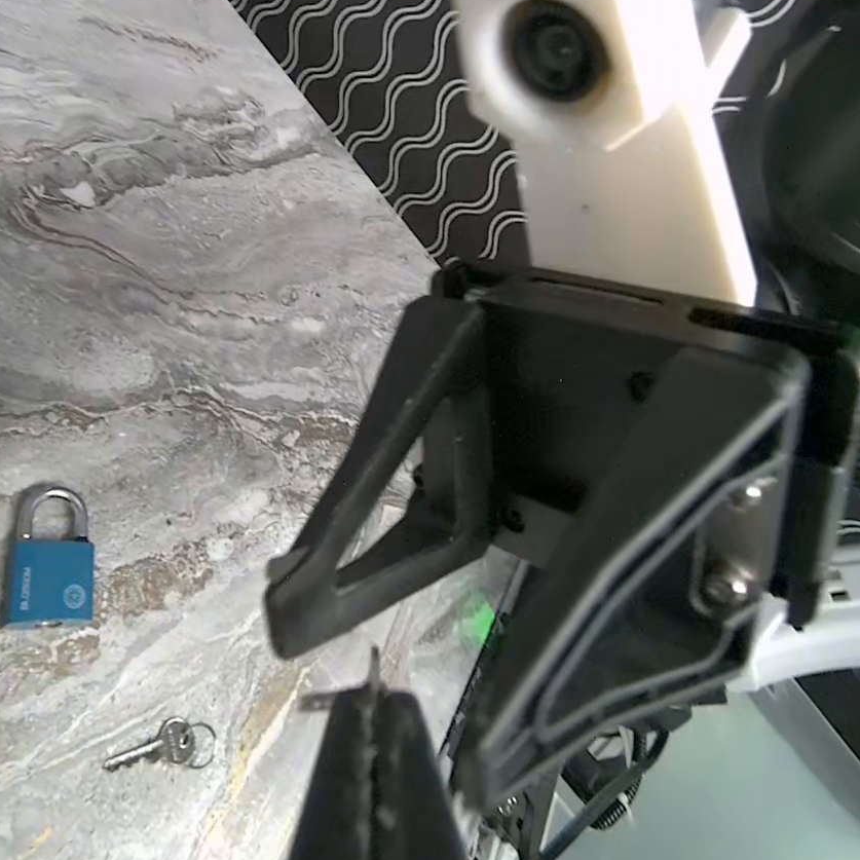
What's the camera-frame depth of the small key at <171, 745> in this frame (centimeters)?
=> 32.8
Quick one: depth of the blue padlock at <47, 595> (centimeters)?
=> 31.4
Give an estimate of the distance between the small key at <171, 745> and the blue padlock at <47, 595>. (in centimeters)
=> 8.9
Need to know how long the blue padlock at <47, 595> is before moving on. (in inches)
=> 2.4
